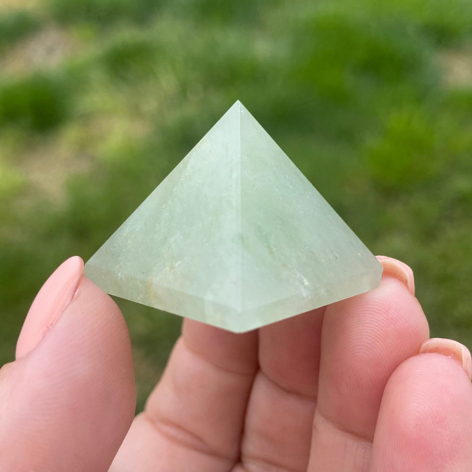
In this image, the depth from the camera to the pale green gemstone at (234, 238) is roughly 94 mm.
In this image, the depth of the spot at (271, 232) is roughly 97 mm.
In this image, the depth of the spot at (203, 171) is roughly 103 mm.
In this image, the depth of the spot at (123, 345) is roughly 111 mm.
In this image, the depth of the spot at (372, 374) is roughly 112 mm.
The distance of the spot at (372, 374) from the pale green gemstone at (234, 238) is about 36 mm.
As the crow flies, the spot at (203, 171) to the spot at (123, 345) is 31 mm.
